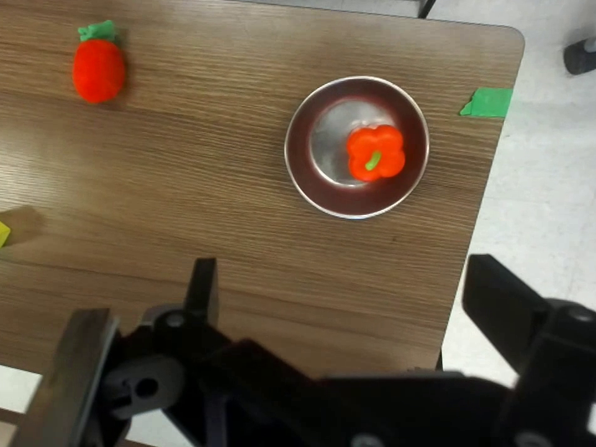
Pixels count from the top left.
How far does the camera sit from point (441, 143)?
427 mm

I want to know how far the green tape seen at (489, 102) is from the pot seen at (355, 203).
145 mm

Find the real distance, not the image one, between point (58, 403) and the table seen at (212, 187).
383 mm

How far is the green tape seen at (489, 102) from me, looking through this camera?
414 mm

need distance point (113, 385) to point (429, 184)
384 mm

